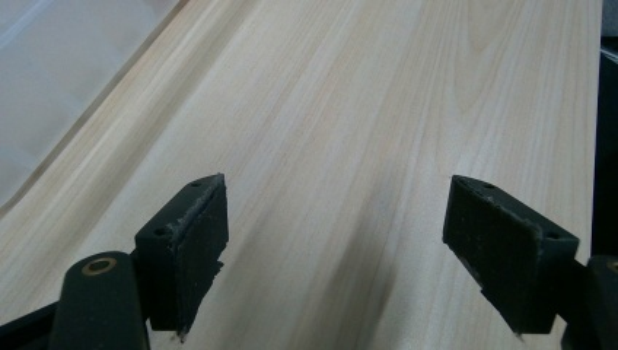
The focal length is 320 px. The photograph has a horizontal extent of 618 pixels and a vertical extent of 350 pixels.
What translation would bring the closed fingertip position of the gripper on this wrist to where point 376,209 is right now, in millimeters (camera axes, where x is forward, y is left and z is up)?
(20, -18, -8)

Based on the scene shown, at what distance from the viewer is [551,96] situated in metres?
0.166

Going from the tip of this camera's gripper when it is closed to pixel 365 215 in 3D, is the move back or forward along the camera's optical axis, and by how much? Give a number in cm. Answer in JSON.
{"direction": "forward", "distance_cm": 1.8}

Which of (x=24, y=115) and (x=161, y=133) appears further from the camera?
(x=161, y=133)

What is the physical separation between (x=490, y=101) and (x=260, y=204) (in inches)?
5.01

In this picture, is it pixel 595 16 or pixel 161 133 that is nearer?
pixel 161 133

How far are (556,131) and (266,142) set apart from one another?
0.145 m

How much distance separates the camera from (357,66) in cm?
16.0

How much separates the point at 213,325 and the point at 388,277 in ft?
0.218

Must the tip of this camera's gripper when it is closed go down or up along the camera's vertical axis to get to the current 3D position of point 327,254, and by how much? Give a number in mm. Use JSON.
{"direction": "down", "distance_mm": 25}

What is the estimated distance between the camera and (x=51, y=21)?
0.309 ft

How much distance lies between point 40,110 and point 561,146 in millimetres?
222

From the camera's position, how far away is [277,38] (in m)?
0.161

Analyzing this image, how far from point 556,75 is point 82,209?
0.239m

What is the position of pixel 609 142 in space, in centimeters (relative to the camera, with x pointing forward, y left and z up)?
(24.3, -23.5, 2.5)

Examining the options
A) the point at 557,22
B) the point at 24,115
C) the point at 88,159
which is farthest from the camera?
the point at 557,22

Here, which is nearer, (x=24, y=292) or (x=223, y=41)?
(x=24, y=292)

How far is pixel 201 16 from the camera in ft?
0.528

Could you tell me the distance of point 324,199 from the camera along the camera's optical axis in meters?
0.131

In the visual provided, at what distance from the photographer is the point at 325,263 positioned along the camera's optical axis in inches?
4.79

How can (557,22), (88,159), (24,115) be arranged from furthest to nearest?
(557,22), (88,159), (24,115)

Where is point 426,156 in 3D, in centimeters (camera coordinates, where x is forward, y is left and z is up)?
(14.4, -5.4, 0.8)

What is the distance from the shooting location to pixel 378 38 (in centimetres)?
16.8

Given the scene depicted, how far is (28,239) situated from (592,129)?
0.842ft

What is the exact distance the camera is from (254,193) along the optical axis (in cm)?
12.9

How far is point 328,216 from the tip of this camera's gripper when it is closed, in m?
0.019

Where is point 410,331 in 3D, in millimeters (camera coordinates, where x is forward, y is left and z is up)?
(115, -38, -58)
